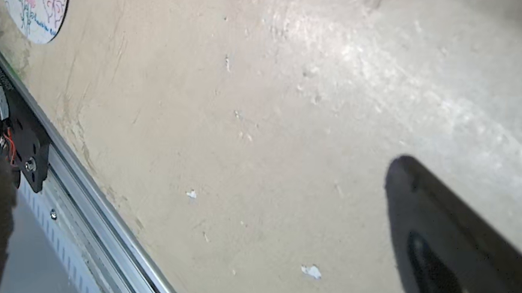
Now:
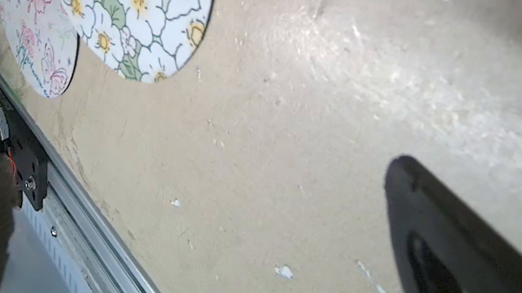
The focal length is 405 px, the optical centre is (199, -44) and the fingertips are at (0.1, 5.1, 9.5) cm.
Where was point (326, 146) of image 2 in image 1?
[371, 147]
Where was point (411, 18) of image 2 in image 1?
[486, 16]
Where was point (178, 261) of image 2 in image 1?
[190, 253]
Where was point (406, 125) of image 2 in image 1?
[470, 129]
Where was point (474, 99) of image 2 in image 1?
out of view
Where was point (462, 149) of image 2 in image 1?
out of view
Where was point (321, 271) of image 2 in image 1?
[355, 273]
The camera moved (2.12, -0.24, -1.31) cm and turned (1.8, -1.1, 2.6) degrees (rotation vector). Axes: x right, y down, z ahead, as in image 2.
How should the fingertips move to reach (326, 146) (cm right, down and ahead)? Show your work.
Match in image 1: (371, 147)
Lens distortion: small
Corrected for the turn = (371, 147) rotated by (-1.8, 1.1, -2.6) degrees = (392, 156)
Disparity in x = 392 - 326 = 66 px
Pixels from centre = 392 - 199 = 193 px
Depth = (focal length * move right - pixels from centre * move ahead) / disparity = (405 * 2.12 - 193 * (-1.31)) / 66 = (858.6 - (-252.83)) / 66 = 1111.43 / 66 = 16.8 cm
Right of the camera ~ 5.2 cm
Down from the camera ~ 7.4 cm
Offset = (right, down, depth) - fingertips = (5.2, 7.4, 16.8) - (0.1, 5.1, 9.5) = (5.1, 2.3, 7.3) cm
Would the fingertips close on that exact spot? no
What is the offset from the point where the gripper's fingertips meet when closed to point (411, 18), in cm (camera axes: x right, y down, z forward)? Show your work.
Match in image 1: (486, 16)
Lens distortion: small
Corrected for the turn = (486, 16) rotated by (-1.8, 1.1, -2.6) degrees = (502, 16)
Disparity in x = 502 - 411 = 91 px
Pixels from centre = 502 - 199 = 303 px
Depth = (focal length * move right - pixels from centre * move ahead) / disparity = (405 * 2.12 - 303 * (-1.31)) / 91 = (858.6 - (-396.93)) / 91 = 1255.53 / 91 = 13.8 cm
Right of the camera = (x - centre x) * depth / focal length = (411 - 199) * 13.8 / 405 = 7.2 cm
Down from the camera = (y - centre y) * depth / focal length = (18 - (-44)) * 13.8 / 405 = 2.1 cm
Offset = (right, down, depth) - fingertips = (7.2, 2.1, 13.8) - (0.1, 5.1, 9.5) = (7.1, -3.0, 4.3) cm
Would the fingertips close on that exact spot? no
